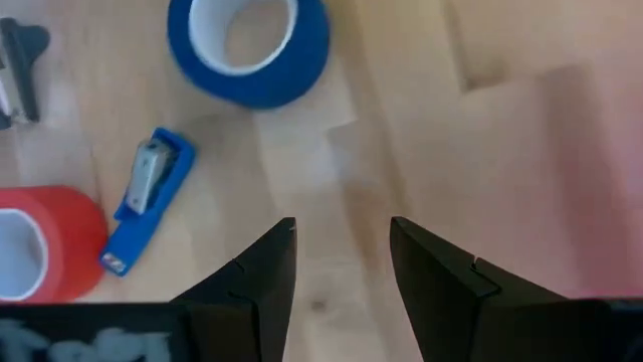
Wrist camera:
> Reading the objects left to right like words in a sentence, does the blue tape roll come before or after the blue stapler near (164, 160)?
After.
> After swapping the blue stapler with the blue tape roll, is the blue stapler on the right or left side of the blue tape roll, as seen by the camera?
Right.
